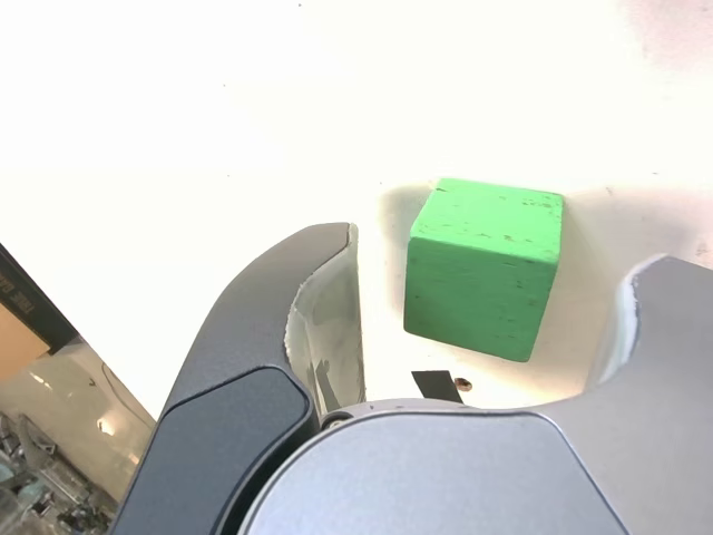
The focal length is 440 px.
Tell me: point (x=430, y=331) or point (x=184, y=173), which is nearer the camera?
Answer:
point (x=430, y=331)
Work out how much farther point (x=361, y=71) lies from the camera than the green cube @ (x=486, y=268) does.
Answer:
Depth difference is 23 millimetres.
Report the point-to-point distance between the green cube @ (x=486, y=268) and point (x=301, y=123).
Answer:
approx 89 millimetres
Estimate the extra distance from the camera to point (x=130, y=352) compared with point (x=240, y=399).
Answer:
Point (x=130, y=352) is 260 millimetres farther back.
Depth reading at point (x=301, y=123)?
Answer:
Looks like 162 millimetres.
Distance of point (x=33, y=292) from the lens?
Answer:
That's 920 millimetres.
